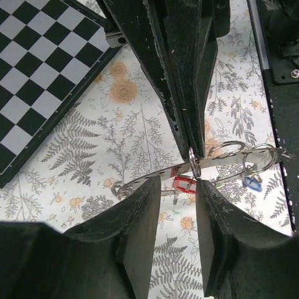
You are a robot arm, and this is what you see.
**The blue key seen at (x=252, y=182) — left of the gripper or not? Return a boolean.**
False

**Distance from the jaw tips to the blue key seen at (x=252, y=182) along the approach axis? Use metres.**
Approx. 0.148 m.

